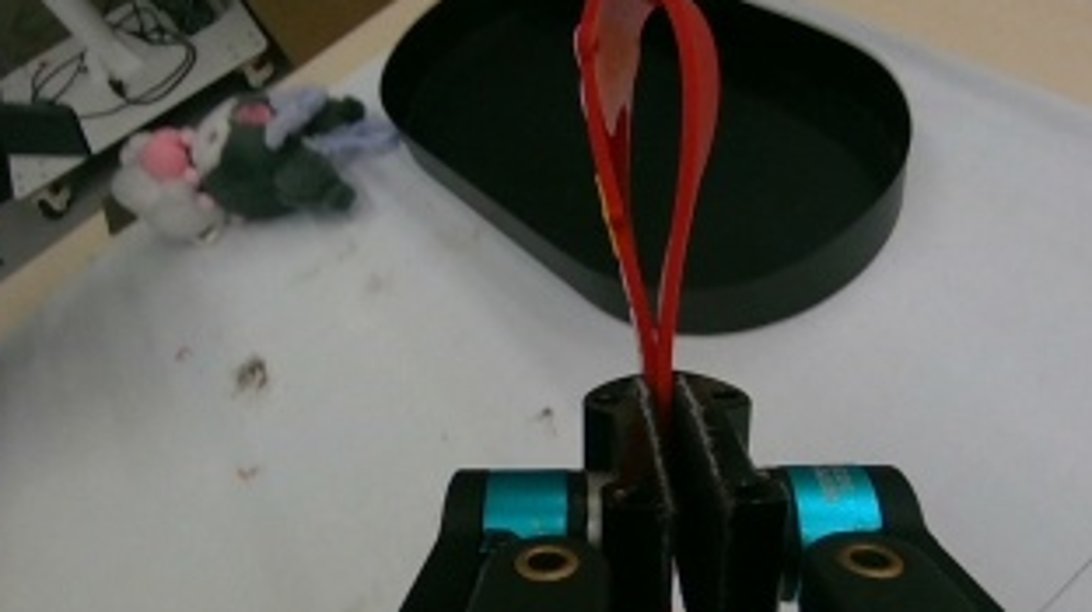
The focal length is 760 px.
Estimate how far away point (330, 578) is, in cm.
28.9
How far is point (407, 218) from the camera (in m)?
0.388
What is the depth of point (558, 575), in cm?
6.9
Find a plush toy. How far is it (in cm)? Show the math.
Location: (250, 166)
Edges: (240, 100), (265, 216)
Apparent size = √((265 - 240)² + (216 - 100)²) = 119 px
Real size ≈ 5.9 cm
Distance = focal length × real size / apparent size = 760 × 5.9 / 119 = 37.7 cm
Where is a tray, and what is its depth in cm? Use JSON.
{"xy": [481, 82], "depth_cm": 43.2}
